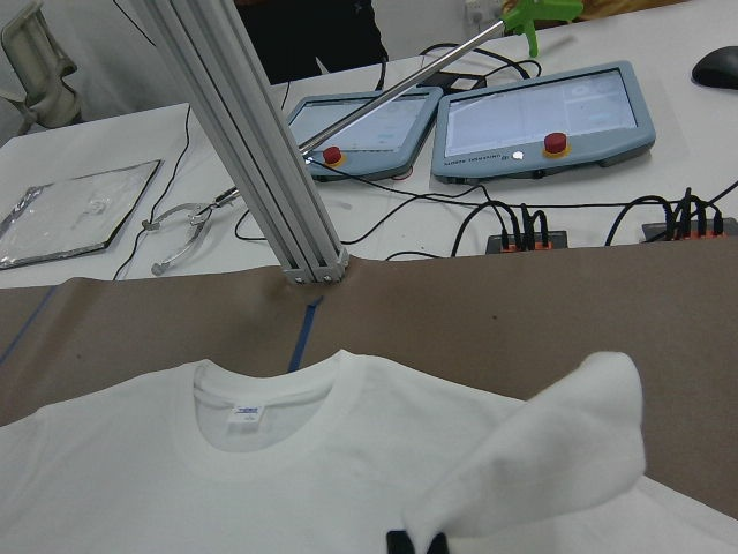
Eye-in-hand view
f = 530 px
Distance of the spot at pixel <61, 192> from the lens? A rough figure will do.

46 in

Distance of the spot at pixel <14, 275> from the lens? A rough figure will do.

39 in

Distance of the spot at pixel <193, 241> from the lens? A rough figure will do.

35 in

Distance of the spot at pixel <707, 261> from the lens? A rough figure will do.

19 in

